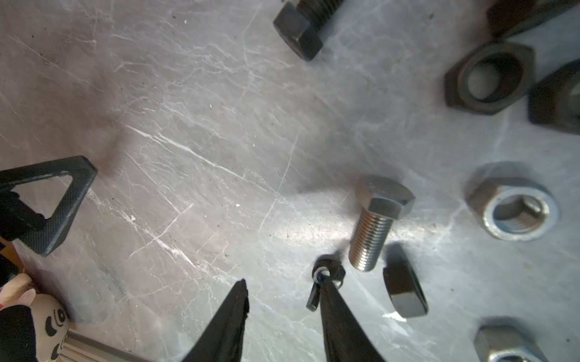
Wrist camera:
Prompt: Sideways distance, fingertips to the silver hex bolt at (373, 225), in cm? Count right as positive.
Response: 4.7

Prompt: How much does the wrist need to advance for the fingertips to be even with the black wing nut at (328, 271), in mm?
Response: 32

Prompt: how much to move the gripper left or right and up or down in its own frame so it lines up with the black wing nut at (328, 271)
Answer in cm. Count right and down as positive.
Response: 3.1, 2.7

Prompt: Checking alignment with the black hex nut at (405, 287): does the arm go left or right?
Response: right

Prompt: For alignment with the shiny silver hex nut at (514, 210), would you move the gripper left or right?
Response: right

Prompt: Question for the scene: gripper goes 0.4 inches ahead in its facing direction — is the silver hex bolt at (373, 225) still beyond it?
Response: Yes

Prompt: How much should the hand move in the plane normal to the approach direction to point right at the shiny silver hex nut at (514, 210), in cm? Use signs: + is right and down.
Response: 10.5, -3.4

